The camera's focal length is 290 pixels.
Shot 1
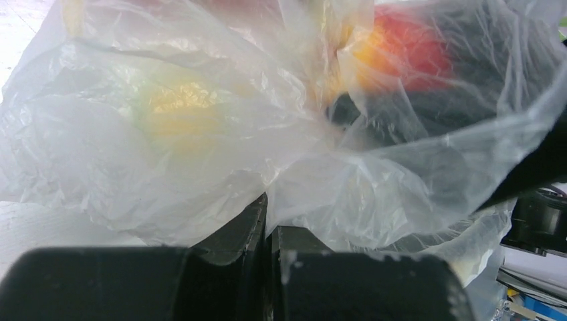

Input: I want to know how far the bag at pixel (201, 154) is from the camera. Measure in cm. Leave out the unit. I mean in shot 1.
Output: 22.1
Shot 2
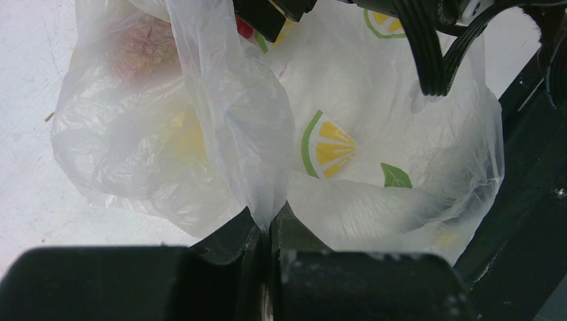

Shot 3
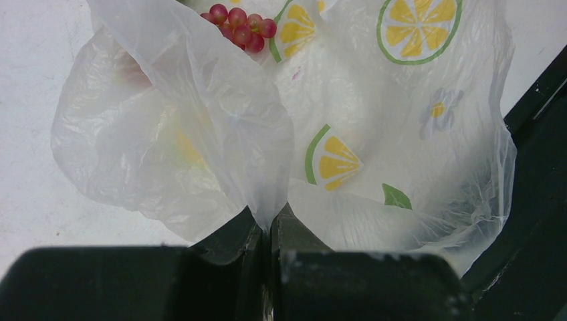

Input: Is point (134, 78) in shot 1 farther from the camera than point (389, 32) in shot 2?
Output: No.
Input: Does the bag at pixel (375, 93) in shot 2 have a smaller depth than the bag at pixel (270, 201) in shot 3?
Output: No.
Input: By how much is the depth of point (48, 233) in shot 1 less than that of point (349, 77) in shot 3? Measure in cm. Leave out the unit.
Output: 13.1
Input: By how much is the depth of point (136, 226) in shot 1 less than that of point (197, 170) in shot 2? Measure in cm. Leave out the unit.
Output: 7.1
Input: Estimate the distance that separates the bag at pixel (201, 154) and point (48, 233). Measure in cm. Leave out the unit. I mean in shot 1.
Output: 10.4
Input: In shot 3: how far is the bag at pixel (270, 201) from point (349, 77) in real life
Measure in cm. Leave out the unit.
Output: 22.2
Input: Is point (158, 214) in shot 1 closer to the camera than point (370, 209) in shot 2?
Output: Yes.
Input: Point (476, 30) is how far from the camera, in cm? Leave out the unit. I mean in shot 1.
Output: 16.6
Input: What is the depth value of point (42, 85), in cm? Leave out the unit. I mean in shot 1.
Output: 16.2
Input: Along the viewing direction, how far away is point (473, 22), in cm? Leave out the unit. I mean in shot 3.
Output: 29.5
